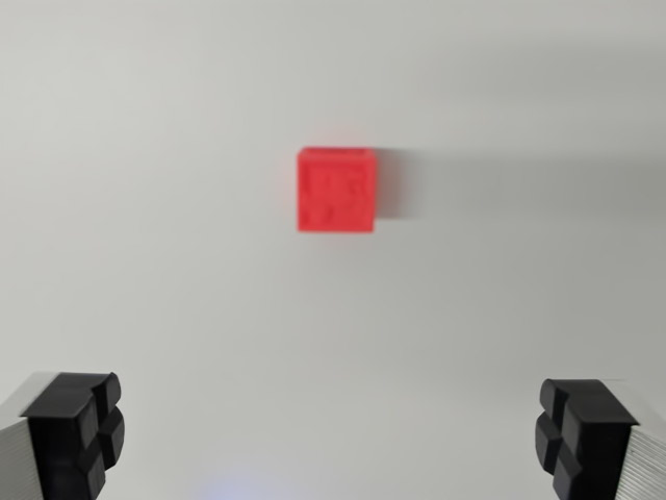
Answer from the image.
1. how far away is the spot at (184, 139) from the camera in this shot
Depth: 15.8 inches.
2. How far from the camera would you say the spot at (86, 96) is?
Close to 15.4 inches.
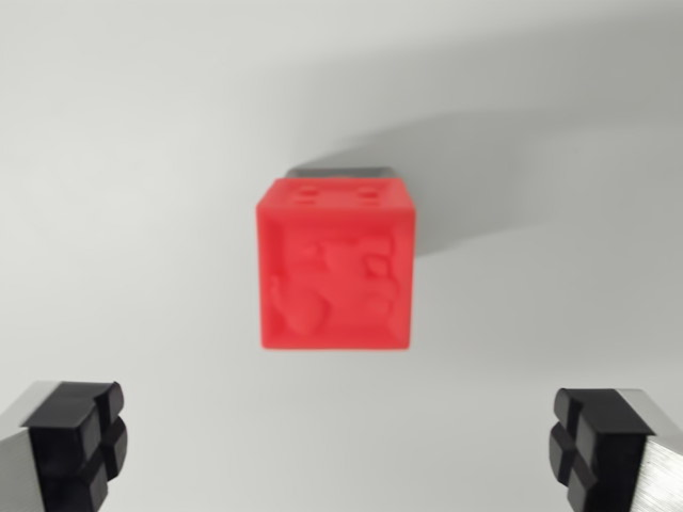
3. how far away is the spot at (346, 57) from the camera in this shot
Depth: 10.5 inches.
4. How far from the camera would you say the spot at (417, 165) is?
Close to 11.1 inches.
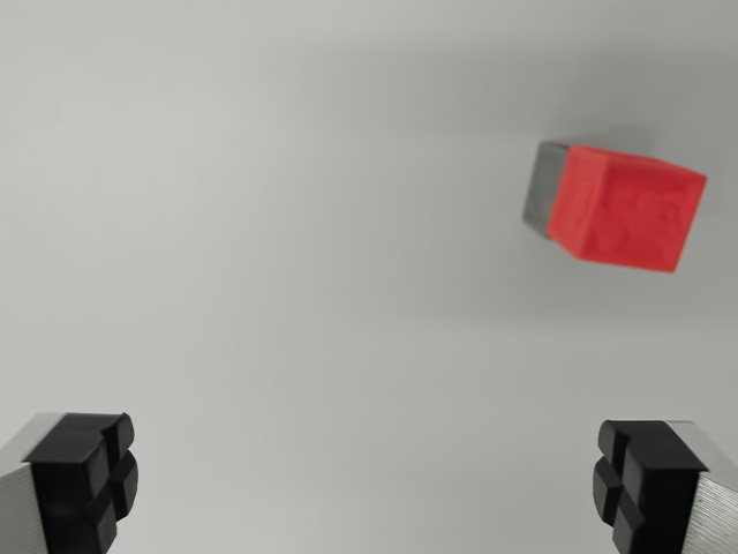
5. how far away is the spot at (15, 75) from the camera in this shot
Depth: 14.7 inches.
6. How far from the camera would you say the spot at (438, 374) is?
Close to 17.6 inches.
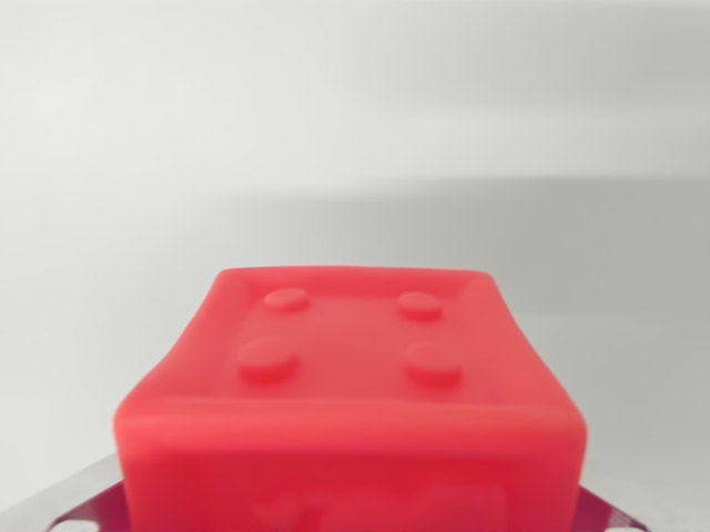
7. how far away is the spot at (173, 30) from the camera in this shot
Depth: 8.0 inches.
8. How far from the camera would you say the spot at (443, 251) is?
Close to 8.9 inches.
